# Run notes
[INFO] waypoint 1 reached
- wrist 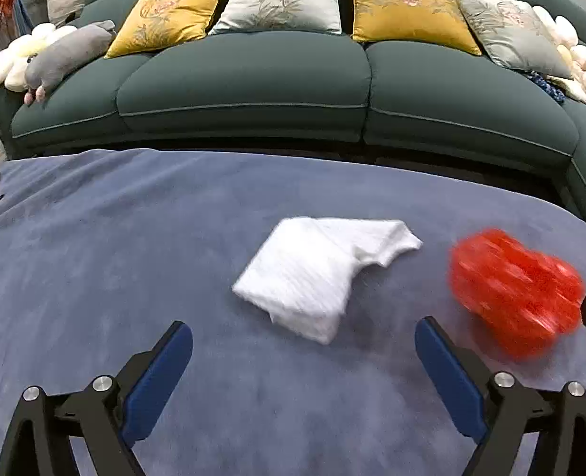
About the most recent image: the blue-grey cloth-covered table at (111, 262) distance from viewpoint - 22.3 cm
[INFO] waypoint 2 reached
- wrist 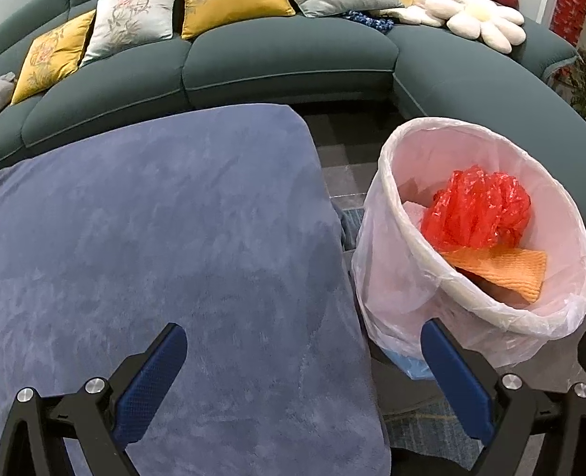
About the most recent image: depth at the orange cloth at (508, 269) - 26.1 cm
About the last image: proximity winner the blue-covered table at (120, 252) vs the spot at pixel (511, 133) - The blue-covered table at (120, 252)
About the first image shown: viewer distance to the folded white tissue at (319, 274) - 17.8 cm
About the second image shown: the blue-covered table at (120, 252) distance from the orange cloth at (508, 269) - 43.7 cm
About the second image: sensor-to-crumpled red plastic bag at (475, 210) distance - 24.2 cm
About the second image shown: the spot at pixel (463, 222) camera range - 25.0 cm
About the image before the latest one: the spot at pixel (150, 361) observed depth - 8.3 cm
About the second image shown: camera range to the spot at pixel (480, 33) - 82.9 cm
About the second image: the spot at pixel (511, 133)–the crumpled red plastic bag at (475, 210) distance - 44.9 cm
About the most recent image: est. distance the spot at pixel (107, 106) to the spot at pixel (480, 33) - 149.1 cm
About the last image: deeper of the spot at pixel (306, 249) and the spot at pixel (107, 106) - The spot at pixel (107, 106)
